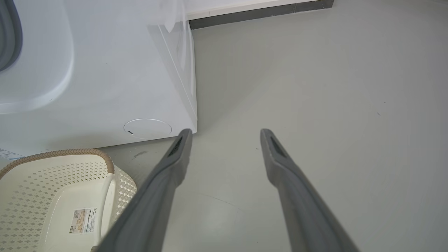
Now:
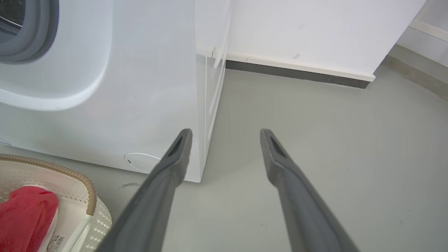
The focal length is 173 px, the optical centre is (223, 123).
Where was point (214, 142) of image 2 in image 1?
[200, 99]
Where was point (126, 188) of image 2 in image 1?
[138, 157]
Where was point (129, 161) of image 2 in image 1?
[130, 132]
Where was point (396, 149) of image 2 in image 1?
[368, 55]
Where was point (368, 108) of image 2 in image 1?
[337, 25]
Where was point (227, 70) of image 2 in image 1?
[193, 31]
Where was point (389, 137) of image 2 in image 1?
[360, 46]
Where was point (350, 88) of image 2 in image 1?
[317, 11]
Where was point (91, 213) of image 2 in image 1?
[113, 172]
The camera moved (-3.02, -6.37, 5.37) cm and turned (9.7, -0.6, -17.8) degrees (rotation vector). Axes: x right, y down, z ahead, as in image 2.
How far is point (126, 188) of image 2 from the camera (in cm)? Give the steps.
Same point in image 1: (138, 157)
Lens distortion: small
Without the rotation = (138, 157) rotated by (-9.7, 0.6, 17.8) degrees = (126, 159)
Shift in y = 159 - 188 = -29 px
Pixels from centre = 159 - 123 = 36 px
Depth = (focal length × move down - pixels from centre × move ahead) / shift = (173 × (-6.37) - 36 × 5.37) / (-29) = (-1102.01 - 193.32) / (-29) = -1295.33 / (-29) = 44.7 cm
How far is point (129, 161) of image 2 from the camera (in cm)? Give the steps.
Same point in image 1: (130, 132)
Lens distortion: small
Without the rotation = (130, 132) rotated by (-9.7, 0.6, 17.8) degrees = (129, 132)
Shift in y = 132 - 161 = -29 px
Pixels from centre = 132 - 123 = 9 px
Depth = (focal length × move down - pixels from centre × move ahead) / shift = (173 × (-6.37) - 9 × 5.37) / (-29) = (-1102.01 - 48.33) / (-29) = -1150.34 / (-29) = 39.7 cm
